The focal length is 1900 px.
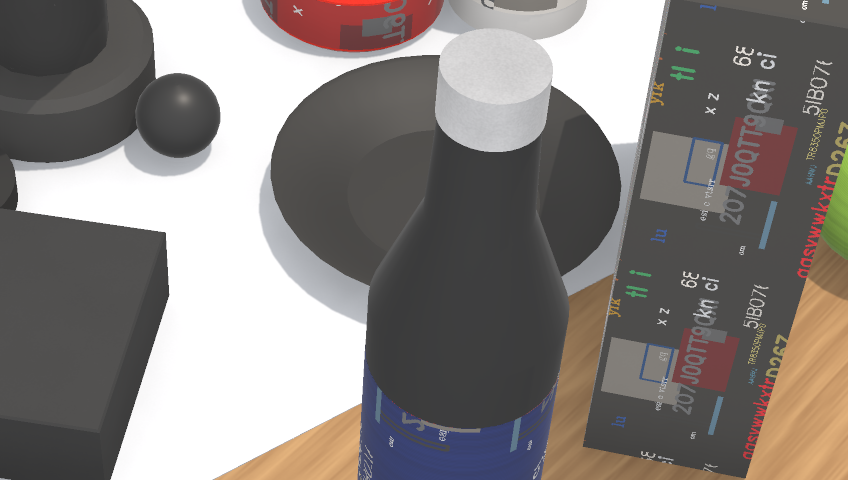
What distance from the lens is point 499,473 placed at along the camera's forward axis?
0.583 meters

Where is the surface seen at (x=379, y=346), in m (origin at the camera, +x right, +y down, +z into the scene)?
(-0.013, 0.031, 0.559)

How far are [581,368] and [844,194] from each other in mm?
124

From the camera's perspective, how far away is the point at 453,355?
0.542 m

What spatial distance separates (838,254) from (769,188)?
7.81 inches

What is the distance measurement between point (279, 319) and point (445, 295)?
0.213 meters

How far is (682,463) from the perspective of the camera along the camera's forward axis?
2.292 feet

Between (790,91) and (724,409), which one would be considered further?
(724,409)

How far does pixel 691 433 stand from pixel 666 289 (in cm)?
7.5

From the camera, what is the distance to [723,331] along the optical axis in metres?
0.644

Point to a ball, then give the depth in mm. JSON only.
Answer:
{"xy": [178, 115], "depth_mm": 771}

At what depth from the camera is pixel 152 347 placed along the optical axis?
72.3 cm

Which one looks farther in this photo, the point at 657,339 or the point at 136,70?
the point at 136,70

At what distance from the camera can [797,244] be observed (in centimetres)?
60.8

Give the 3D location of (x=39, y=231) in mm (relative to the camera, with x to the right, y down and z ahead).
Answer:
(-144, -3, 712)

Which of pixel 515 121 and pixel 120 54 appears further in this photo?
pixel 120 54

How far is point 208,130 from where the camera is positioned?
779 mm

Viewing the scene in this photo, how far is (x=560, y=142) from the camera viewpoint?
2.618ft
